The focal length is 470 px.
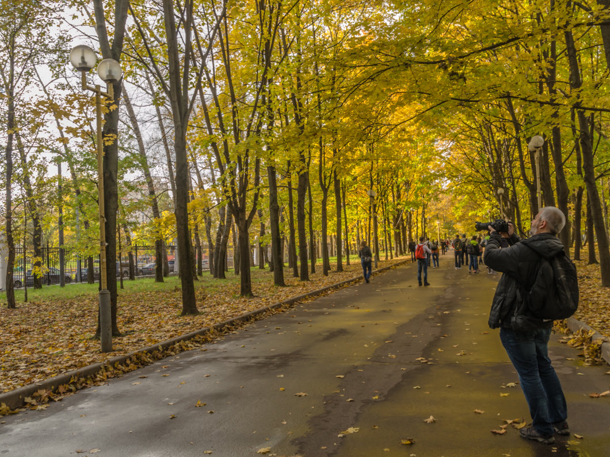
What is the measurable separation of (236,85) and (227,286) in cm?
852

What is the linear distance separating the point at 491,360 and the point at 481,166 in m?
23.5

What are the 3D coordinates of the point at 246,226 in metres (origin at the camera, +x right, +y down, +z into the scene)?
(-1.97, -0.06, 15.81)

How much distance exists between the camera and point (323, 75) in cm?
1081

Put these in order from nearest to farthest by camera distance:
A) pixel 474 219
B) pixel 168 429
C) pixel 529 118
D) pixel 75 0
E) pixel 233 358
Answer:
pixel 168 429, pixel 233 358, pixel 75 0, pixel 529 118, pixel 474 219

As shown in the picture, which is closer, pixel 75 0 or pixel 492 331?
pixel 492 331

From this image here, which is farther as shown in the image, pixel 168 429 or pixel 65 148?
pixel 65 148

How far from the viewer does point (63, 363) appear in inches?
280

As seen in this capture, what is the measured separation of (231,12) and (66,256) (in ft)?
63.1

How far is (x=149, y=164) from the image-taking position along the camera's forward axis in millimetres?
27805

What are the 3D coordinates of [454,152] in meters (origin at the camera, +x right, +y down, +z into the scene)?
(10.82, -5.53, 33.84)

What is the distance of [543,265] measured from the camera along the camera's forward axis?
3634mm

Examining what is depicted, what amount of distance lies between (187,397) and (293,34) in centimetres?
1656

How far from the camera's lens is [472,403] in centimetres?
481

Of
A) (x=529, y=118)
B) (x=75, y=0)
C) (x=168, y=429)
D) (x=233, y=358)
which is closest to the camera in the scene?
(x=168, y=429)

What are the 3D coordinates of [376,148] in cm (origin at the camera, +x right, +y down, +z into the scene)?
(373, -420, 2440)

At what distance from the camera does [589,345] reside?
689cm

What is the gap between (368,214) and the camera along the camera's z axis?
4267cm

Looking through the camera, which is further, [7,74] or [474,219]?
[474,219]

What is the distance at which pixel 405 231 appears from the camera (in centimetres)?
5725

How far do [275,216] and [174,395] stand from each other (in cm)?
1385

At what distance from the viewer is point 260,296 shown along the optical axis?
15.4 m

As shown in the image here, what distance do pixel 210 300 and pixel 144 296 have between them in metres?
4.26
